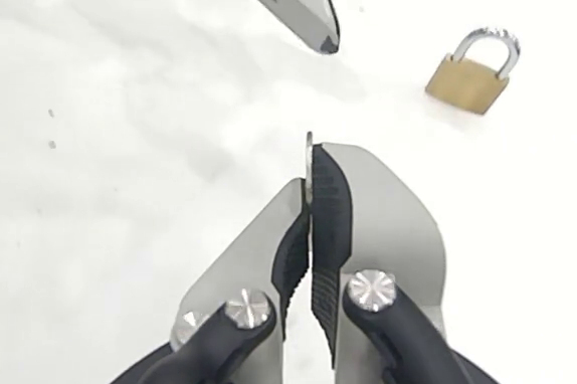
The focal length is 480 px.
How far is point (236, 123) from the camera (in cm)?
28.4
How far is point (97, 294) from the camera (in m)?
0.215
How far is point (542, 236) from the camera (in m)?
0.280
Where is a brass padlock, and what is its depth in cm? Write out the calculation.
Pixel: (466, 84)
Edges: (452, 53), (506, 86)
Span in the image = √((506 - 452)² + (86 - 53)²) = 63 px
Physical span ≈ 4.0 cm
Depth = focal length · physical span / span in the image = 480 · 4.0 / 63 = 30.5 cm
